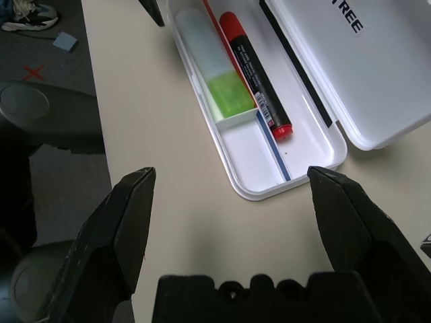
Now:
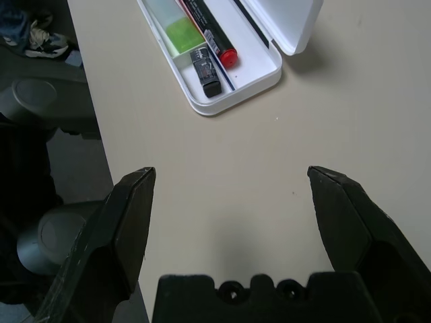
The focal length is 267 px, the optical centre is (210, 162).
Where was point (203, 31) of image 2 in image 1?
[254, 92]
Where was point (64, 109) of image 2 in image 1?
[56, 124]
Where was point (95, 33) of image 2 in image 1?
[116, 65]
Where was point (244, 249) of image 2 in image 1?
out of view
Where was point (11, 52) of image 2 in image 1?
out of view
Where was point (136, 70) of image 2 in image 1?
[165, 123]
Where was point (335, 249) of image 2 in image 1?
on the gripper
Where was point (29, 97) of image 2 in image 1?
[15, 108]
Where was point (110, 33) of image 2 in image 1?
[134, 68]
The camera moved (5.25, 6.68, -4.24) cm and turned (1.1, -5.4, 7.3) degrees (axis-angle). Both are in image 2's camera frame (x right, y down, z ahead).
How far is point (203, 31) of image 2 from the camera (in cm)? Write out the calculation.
Match in image 1: (254, 92)
Lens distortion: small
Without the rotation = (254, 92) rotated by (-1.1, 5.4, -7.3) degrees = (271, 89)
Parallax in x = 271 − 203 = 68 px
Pixels from centre = 271 − 210 = 61 px
Depth = (focal length × move right − pixels from centre × move ahead) ÷ parallax = (267 × 5.25 − 61 × (-4.24)) ÷ 68 = (1401.75 − (-258.64)) ÷ 68 = 1660.39 ÷ 68 = 24.4 cm
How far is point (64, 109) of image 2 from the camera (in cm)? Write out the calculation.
Match in image 1: (56, 124)
Lens distortion: small
Without the rotation = (56, 124) rotated by (-1.1, 5.4, -7.3) degrees = (85, 148)
Parallax in y = 148 − 109 = 39 px
Pixels from centre = 148 − 162 = -14 px
Depth = (focal length × move down − pixels from centre × move ahead) ÷ parallax = (267 × 6.68 − (-14) × (-4.24)) ÷ 39 = (1783.56 − 59.36) ÷ 39 = 1724.2 ÷ 39 = 44.2 cm
